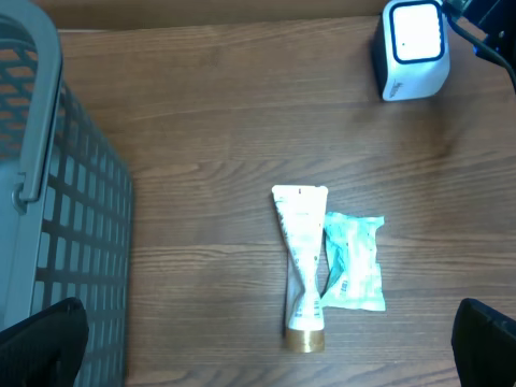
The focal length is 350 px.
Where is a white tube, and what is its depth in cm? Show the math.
Location: (299, 199)
Edge pixels: (299, 186), (299, 350)
Apparent span = 350 − 186 = 164 px
Real span ≈ 20.8 cm
Distance from the camera = focal length × real span / apparent span = 350 × 20.8 / 164 = 44.4 cm
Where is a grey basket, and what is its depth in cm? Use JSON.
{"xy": [27, 191], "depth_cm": 22.7}
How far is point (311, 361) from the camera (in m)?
0.449
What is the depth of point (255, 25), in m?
0.589
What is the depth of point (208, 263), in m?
0.488
